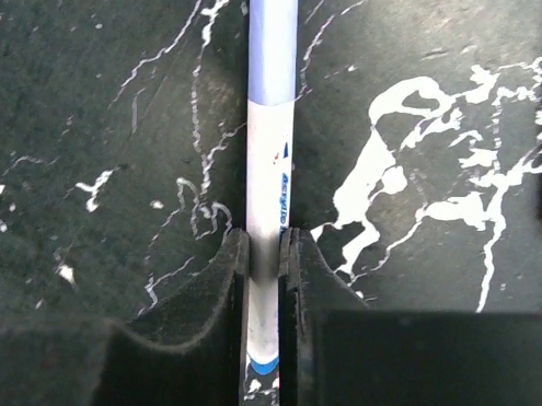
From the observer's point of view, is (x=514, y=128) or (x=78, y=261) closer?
(x=514, y=128)

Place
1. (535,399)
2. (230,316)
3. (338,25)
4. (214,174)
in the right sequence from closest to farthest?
1. (535,399)
2. (230,316)
3. (338,25)
4. (214,174)

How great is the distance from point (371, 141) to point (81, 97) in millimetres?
85

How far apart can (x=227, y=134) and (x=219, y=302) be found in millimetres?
65

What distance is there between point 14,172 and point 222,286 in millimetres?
92

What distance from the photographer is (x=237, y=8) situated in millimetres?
125

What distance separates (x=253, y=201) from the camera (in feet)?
0.45

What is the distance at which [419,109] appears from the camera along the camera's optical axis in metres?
0.13

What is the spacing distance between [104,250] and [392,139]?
9.9 cm

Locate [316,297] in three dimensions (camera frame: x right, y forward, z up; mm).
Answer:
(9, 89, -17)

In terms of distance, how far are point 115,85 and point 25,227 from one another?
5.9cm

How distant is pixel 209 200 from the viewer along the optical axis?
0.489 ft

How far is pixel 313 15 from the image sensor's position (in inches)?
4.88

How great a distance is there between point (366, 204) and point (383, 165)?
1.3cm

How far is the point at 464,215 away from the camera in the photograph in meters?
0.14

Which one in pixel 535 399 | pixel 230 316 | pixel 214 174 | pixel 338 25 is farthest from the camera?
pixel 214 174

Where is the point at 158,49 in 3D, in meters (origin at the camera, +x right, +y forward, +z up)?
(-0.031, 0.131, 0.042)

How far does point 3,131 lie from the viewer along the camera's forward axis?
14.5 cm

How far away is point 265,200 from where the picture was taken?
13.4 centimetres

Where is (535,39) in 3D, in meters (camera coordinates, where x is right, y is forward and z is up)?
(0.071, 0.121, 0.044)

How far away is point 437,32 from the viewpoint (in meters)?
0.12

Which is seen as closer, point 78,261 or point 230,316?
point 230,316
